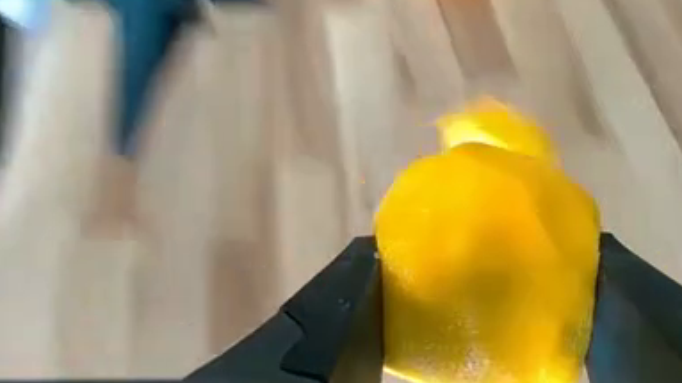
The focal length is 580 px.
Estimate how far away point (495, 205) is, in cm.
9.8
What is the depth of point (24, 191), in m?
0.369
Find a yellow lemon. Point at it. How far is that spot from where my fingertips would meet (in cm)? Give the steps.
Where the fingertips would meet: at (479, 267), depth ~ 11.0 cm
Yellow lemon: at (487, 221), depth ~ 9.6 cm
Ahead = object depth - fingertip depth = 9.6 - 11.0 = -1.4 cm
Right of the fingertips ~ 0.0 cm
Down from the fingertips ~ -1.0 cm
Distance = sqrt(ahead**2 + right**2 + down**2) = sqrt((-1.4)**2 + 0.0**2 + (-1.0)**2) = 1.7 cm
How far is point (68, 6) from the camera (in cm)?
47.0
